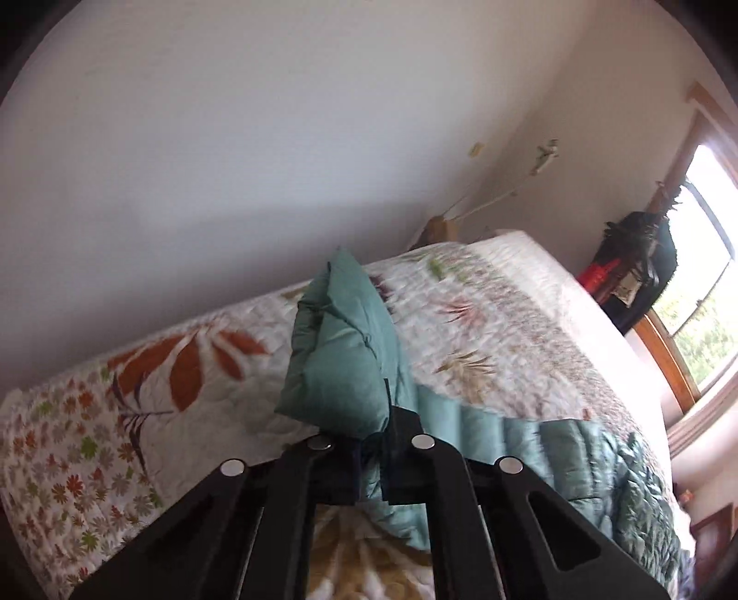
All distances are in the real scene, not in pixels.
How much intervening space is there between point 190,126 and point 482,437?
2.496 feet

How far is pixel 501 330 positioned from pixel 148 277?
0.86 m

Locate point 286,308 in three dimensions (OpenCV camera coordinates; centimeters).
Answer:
(-7.7, -0.6, 26.2)

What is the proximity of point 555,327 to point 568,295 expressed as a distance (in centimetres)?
35.6

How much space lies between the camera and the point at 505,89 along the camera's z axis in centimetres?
98.0

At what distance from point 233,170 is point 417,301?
1.983 feet

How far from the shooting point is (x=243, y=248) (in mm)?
832

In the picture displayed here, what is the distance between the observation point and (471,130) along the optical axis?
1.13m

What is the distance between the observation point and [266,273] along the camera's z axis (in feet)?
3.25

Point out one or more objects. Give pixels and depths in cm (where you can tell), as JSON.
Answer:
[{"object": "sleeve cuff", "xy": [341, 365]}, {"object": "quilt", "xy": [161, 379], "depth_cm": 15.8}, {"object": "white wall", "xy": [230, 162], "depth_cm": 58.7}, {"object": "red bag", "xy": [596, 277], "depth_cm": 124.1}]

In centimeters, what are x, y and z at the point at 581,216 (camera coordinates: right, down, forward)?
(134.7, -62.0, 133.1)

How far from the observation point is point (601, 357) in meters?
0.54

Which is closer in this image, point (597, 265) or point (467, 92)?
point (467, 92)

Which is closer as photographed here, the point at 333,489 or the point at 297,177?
the point at 333,489

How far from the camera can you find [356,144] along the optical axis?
825 millimetres

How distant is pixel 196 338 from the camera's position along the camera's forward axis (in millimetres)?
195

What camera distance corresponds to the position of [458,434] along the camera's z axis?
0.21 metres
